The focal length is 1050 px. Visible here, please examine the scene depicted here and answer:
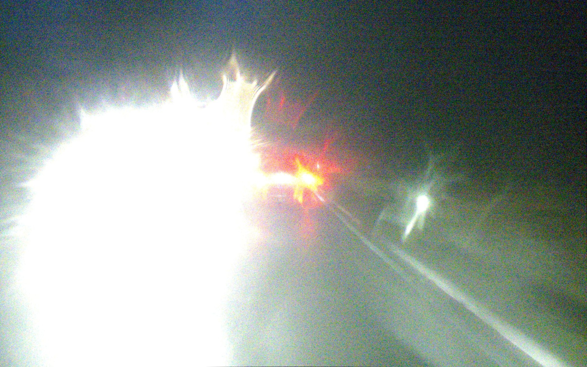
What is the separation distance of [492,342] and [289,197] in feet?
73.7

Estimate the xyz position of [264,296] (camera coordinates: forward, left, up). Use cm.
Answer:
(1109, 28, -123)

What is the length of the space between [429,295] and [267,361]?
4.62m

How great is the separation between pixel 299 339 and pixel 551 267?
6386 mm

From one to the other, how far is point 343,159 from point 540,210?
903cm

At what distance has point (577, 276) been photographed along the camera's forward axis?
1295 centimetres

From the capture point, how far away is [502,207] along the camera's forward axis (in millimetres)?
24176

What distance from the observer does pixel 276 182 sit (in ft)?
102

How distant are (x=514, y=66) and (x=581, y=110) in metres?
11.6

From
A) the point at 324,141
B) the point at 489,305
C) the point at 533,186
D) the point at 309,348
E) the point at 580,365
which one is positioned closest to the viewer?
the point at 580,365

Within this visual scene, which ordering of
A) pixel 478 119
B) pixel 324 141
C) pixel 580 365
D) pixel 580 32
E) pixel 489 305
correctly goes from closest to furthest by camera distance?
pixel 580 365 < pixel 489 305 < pixel 580 32 < pixel 324 141 < pixel 478 119

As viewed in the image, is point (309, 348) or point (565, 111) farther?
point (565, 111)

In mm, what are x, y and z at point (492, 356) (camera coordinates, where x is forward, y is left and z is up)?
(7993, -1535, -1341)

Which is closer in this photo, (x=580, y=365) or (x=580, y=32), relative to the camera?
(x=580, y=365)

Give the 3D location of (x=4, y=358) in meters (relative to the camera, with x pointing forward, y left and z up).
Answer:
(7.74, 2.12, -1.31)

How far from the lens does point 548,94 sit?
2785cm

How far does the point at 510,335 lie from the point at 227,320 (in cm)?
261

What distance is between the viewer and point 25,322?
9.54 m

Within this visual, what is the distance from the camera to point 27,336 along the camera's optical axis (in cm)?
864

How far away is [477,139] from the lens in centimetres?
3613

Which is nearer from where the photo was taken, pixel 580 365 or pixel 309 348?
pixel 580 365

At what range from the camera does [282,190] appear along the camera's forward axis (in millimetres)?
31138

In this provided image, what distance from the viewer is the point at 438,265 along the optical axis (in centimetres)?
1373
